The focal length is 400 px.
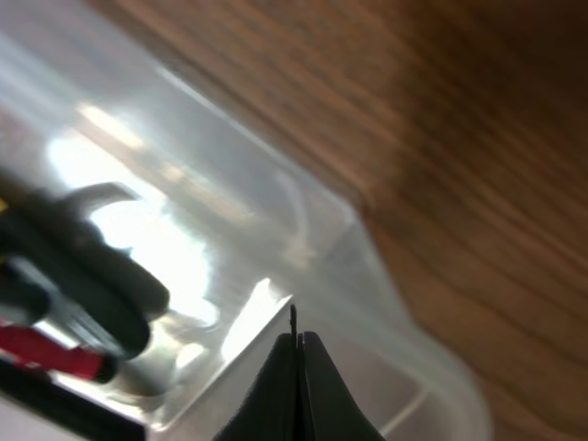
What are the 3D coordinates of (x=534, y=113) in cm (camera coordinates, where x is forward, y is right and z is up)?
(14.2, 8.7, 3.9)

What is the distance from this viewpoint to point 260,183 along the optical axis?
156 mm

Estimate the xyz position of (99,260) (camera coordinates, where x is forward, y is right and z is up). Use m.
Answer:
(0.172, -0.084, -0.017)

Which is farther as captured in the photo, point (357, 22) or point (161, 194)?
point (161, 194)

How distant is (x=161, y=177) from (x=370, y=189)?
0.082 meters

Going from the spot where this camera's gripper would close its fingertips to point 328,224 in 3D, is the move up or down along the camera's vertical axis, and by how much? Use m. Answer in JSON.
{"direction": "up", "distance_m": 0.033}

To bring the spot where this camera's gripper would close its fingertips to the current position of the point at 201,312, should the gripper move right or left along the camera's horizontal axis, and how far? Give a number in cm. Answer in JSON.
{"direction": "left", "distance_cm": 4.2}

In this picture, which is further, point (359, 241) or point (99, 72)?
point (359, 241)

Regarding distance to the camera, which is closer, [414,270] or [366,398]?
[414,270]

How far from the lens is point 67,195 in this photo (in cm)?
16.0

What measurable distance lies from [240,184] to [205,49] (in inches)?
1.96

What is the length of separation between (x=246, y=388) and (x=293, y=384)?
0.140m

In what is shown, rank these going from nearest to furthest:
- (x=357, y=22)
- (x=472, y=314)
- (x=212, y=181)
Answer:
(x=357, y=22)
(x=212, y=181)
(x=472, y=314)

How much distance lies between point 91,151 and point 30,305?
63 millimetres

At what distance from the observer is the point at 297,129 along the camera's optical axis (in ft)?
0.483

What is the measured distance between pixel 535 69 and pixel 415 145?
0.047 meters

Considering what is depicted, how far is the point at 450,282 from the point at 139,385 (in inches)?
6.23

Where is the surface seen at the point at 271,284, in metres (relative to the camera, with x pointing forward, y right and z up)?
(0.174, -0.010, -0.028)

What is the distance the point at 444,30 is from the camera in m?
0.133

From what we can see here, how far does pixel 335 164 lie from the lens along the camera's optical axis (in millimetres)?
152

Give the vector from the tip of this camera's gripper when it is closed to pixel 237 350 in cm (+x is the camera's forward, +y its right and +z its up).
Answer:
(9.4, -2.7, -2.8)

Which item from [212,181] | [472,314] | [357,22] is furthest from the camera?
[472,314]

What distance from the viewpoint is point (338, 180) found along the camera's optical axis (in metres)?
0.155

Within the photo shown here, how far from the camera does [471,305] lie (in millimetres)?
175

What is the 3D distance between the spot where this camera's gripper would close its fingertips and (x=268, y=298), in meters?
0.082

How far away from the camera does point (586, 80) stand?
0.137 m

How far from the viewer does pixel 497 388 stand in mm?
193
